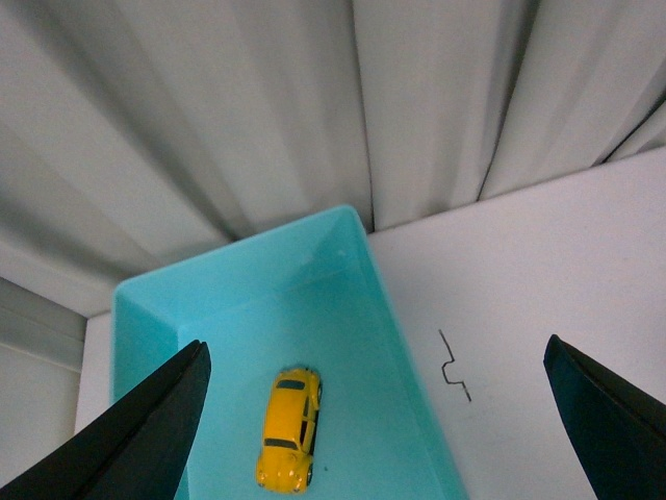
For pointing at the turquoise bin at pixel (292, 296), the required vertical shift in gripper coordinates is down.
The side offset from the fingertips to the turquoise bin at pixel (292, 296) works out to 52 mm left.
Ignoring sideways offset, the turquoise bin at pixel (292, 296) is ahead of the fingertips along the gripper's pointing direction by 296 mm.
